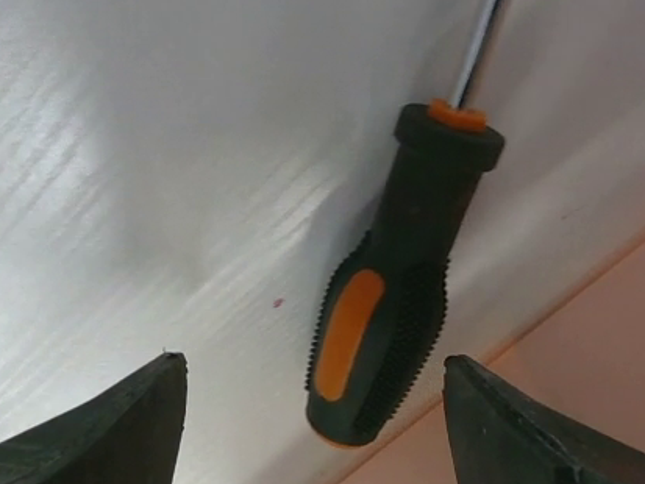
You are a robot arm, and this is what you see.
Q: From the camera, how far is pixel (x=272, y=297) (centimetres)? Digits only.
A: 17.2
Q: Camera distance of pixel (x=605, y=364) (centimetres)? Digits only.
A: 16.8
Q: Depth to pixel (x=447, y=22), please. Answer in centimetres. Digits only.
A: 13.9
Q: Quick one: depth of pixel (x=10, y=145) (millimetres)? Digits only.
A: 137
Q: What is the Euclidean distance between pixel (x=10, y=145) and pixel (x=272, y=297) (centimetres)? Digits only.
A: 7.5
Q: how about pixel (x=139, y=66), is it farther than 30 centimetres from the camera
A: No
